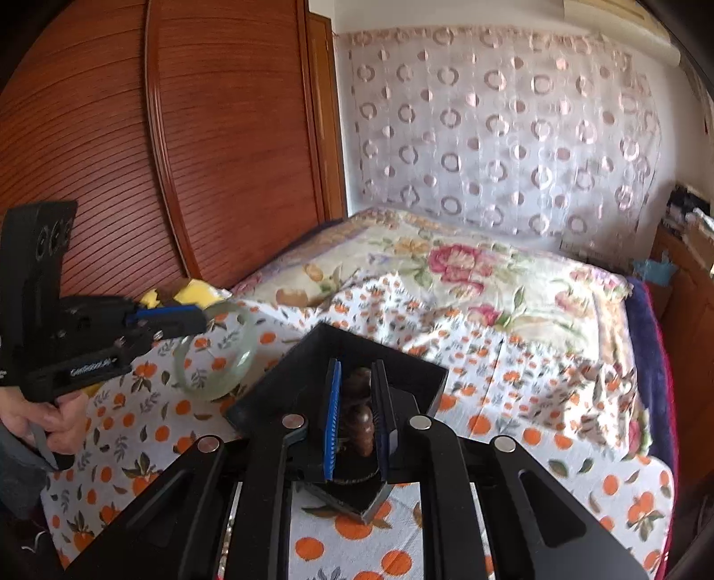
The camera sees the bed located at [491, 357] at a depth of 23.6 inches.
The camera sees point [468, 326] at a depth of 27.3 inches.
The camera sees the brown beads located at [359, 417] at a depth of 4.5 inches.
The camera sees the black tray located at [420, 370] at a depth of 8.2 inches.
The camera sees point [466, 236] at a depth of 45.4 inches.
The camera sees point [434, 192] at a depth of 72.6 inches.
